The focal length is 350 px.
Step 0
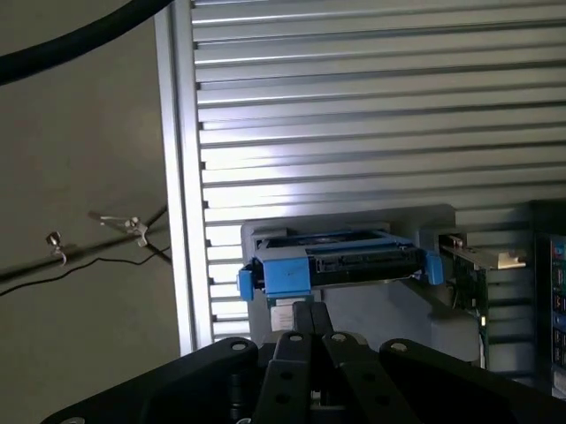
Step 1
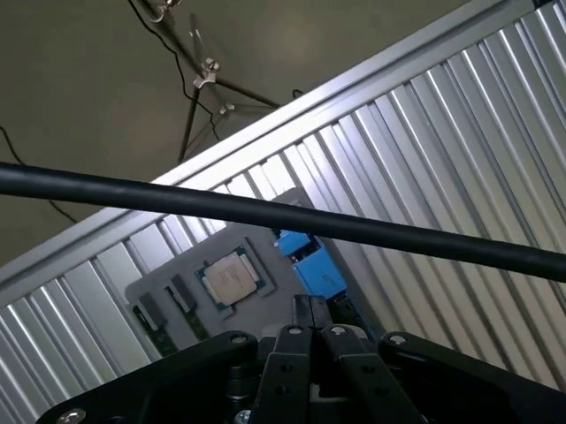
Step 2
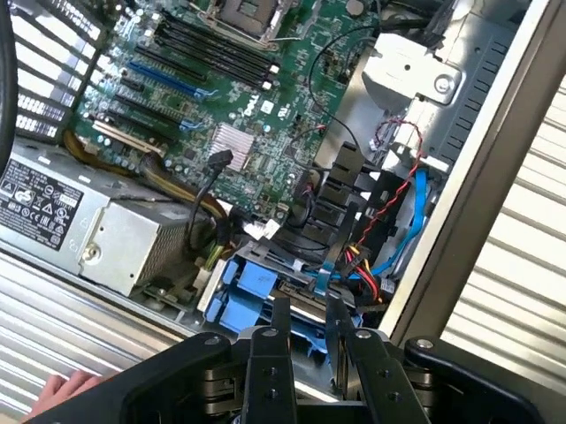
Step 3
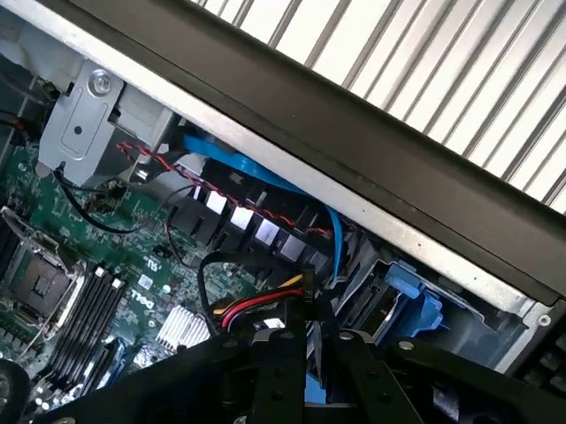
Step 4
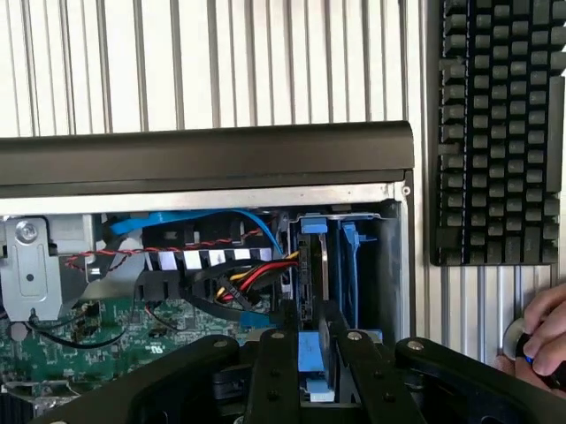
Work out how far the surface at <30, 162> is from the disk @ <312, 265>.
18.5 cm

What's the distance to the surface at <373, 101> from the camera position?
37.9 cm

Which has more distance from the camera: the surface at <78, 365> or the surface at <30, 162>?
the surface at <78, 365>

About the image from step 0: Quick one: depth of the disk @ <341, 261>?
20.3 cm

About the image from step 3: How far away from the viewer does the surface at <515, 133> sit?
30.4 cm

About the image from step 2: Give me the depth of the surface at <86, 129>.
41.6 cm

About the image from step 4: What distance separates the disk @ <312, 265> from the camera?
22.9 cm

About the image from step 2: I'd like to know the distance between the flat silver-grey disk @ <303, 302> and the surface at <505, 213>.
31.0 cm

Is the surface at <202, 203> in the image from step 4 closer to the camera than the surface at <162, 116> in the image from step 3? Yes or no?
no

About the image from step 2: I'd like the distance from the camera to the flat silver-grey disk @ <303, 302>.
27.8 cm

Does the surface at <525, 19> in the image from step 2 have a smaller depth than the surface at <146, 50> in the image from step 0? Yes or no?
yes

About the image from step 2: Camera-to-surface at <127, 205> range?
28.0 cm

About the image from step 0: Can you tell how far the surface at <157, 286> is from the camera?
124.1 cm

